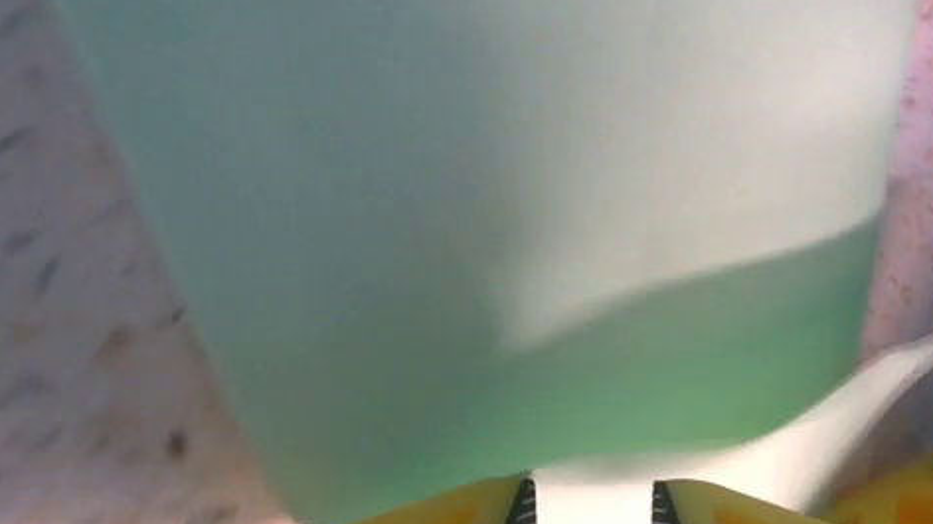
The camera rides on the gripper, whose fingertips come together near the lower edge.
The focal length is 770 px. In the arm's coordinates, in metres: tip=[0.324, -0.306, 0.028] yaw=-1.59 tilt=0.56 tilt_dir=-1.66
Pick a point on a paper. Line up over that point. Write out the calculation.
Paper: at (791, 457)
Going straight down, the gripper lands at: (530, 429)
Offset right in the picture ≈ 0.054 m
Offset up in the picture ≈ -0.033 m
Picture right, in the arm's axes = (cos(yaw), sin(yaw)) = (cos(-1.59), sin(-1.59)) = (-0.019, -1.000)
Picture up, in the arm's axes = (-sin(yaw), cos(yaw)) = (1.000, -0.019)
Move = offset right · picture right + offset up · picture up = 0.054 · (-0.019, -1.000) + (-0.033) · (1.000, -0.019) = (-0.034, -0.053) m
New position = tip + move = (0.324, -0.306) + (-0.034, -0.053) = (0.290, -0.359) m
Length of the move = √((-0.034)² + (-0.053)²) = 0.063 m
Already lined up (within 0.02 m)? 0.063 ≥ 0.02, so no
